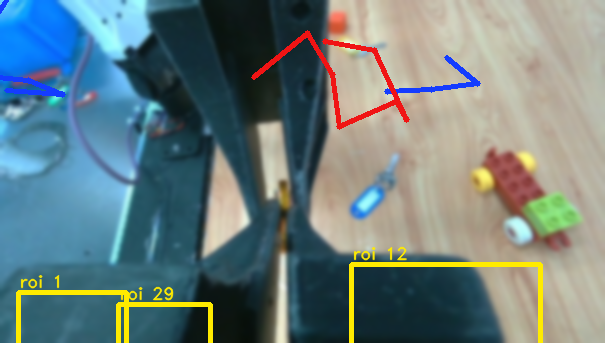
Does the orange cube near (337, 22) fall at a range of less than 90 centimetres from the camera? yep
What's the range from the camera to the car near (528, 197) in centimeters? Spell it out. thirty-two centimetres
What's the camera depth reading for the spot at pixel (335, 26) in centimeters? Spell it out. fifty-three centimetres
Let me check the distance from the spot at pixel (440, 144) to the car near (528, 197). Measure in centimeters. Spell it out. twelve centimetres
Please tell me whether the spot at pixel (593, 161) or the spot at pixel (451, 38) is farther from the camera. the spot at pixel (451, 38)
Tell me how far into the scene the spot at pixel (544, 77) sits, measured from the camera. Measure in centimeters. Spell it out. forty-two centimetres
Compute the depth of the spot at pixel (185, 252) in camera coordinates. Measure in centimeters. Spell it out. forty-one centimetres
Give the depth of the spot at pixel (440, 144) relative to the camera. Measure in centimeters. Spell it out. forty centimetres
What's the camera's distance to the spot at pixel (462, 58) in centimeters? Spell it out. forty-six centimetres
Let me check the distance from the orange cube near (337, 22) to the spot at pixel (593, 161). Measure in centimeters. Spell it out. forty centimetres
